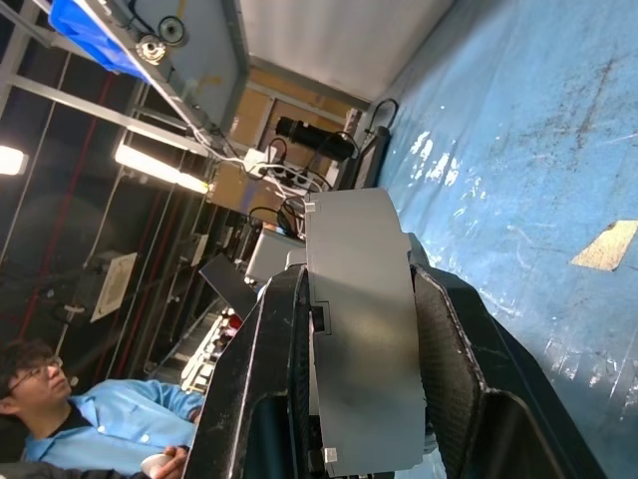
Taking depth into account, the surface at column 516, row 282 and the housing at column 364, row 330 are 0.16 m apart.
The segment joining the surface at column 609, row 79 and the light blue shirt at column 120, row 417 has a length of 1.25 m.
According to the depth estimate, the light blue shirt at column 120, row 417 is 1.07 m from the camera.
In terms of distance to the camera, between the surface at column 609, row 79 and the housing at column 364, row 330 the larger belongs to the surface at column 609, row 79.
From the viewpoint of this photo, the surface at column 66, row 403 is 1.06 m away.
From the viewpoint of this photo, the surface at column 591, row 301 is 0.16 m away.
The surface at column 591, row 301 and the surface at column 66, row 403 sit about 1.28 m from each other.
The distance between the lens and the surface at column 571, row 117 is 0.22 m.
